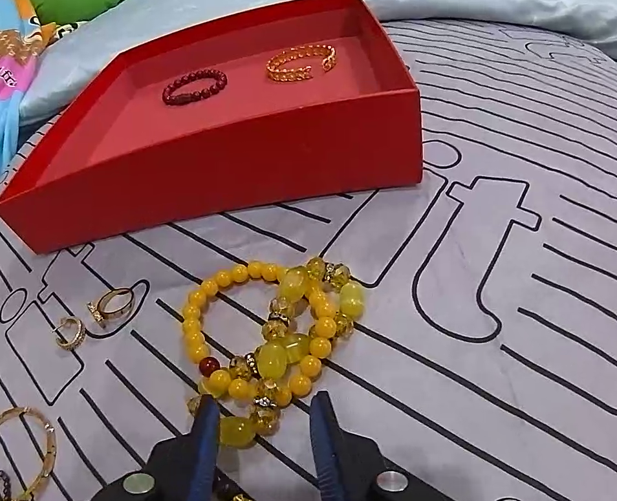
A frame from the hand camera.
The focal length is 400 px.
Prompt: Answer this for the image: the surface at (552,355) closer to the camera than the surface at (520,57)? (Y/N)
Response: Y.

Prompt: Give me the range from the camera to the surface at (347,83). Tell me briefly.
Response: Roughly 27.5cm.

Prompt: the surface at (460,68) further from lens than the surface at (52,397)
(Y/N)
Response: Y.

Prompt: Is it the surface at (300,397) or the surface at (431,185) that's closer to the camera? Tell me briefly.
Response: Closer: the surface at (300,397)

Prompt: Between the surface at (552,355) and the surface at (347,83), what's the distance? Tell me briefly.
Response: About 22.6cm apart.

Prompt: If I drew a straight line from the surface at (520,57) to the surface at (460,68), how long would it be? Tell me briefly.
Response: 6.9cm

